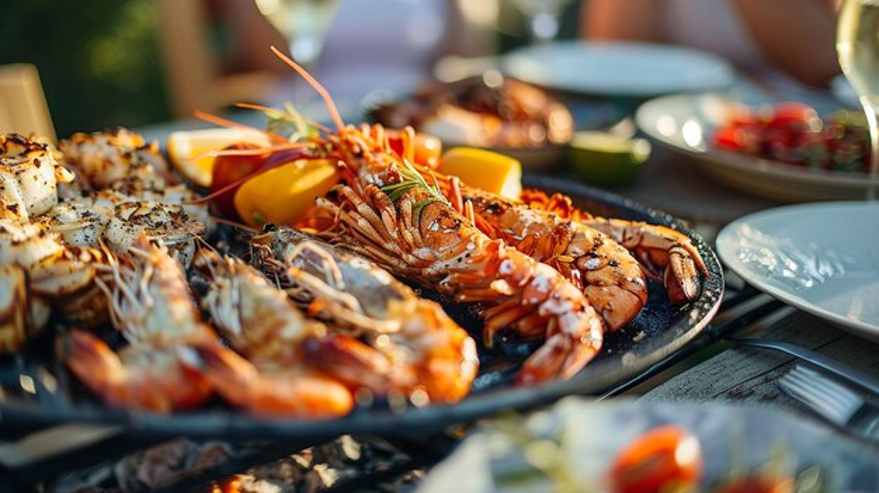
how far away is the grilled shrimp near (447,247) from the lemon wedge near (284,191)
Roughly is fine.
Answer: 108 mm
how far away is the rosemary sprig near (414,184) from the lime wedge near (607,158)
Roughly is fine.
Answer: 229 mm
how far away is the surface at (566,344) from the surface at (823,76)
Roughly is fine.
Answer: 764 mm
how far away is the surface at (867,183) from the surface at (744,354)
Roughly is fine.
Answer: 218 mm
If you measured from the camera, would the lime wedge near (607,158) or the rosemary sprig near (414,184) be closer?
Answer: the rosemary sprig
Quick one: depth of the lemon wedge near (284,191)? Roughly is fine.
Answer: 730 mm
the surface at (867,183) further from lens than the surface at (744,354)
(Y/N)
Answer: Y
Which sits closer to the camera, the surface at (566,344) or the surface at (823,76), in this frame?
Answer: the surface at (566,344)
